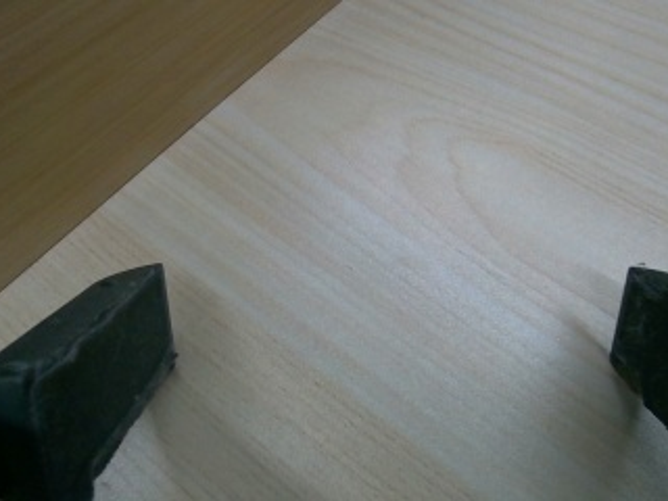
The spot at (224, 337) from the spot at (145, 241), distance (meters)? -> About 0.032 meters
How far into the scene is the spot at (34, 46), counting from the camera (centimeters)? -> About 8.4 centimeters
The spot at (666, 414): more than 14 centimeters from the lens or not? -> Nope
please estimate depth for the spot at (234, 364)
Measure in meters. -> About 0.097 meters
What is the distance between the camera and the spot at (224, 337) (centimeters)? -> About 10.0 centimeters
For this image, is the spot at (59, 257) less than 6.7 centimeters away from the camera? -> Nope
